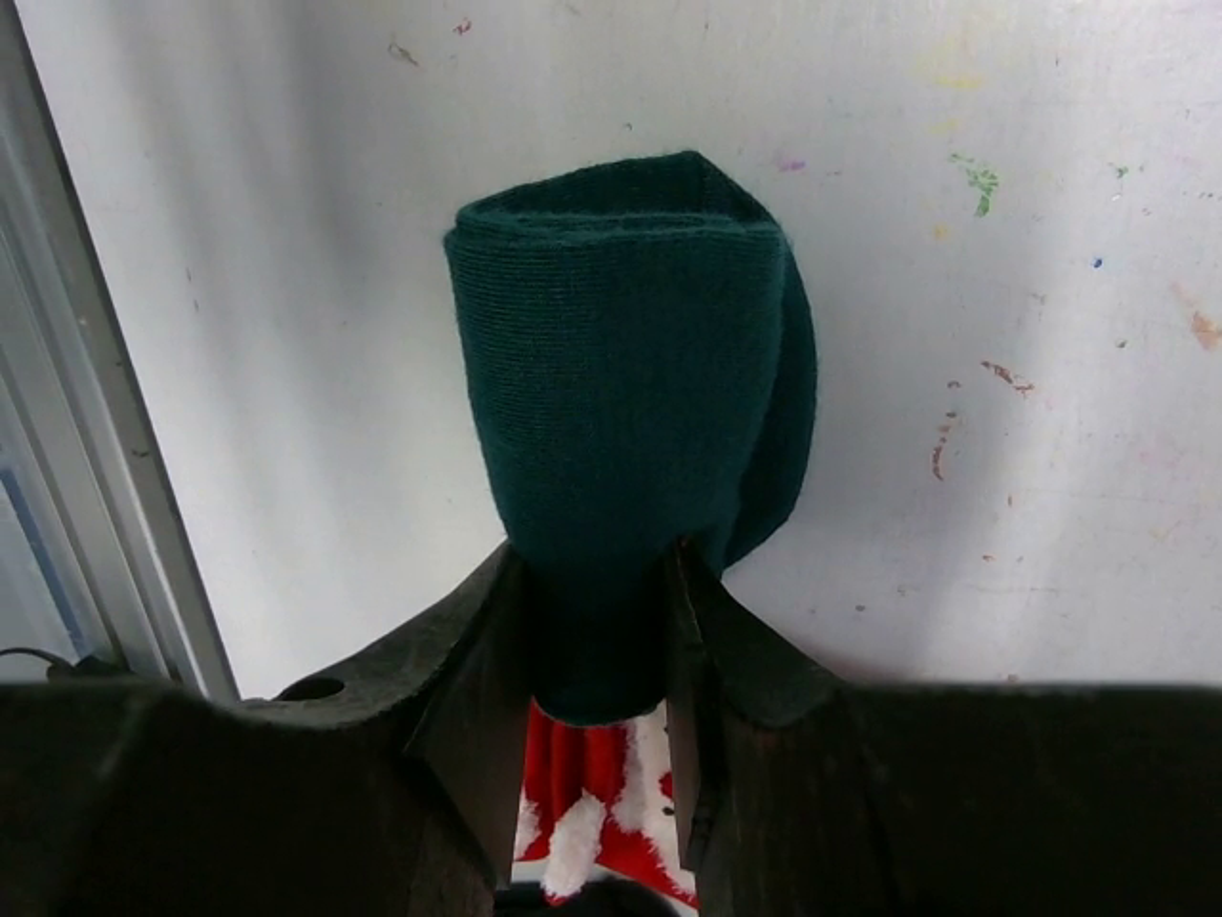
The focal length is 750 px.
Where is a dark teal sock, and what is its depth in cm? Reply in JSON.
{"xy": [634, 310], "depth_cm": 10.8}
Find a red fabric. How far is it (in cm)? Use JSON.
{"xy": [575, 763], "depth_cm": 17.6}
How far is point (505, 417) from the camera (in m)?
0.12
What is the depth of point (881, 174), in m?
0.12
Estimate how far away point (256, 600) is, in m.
0.24
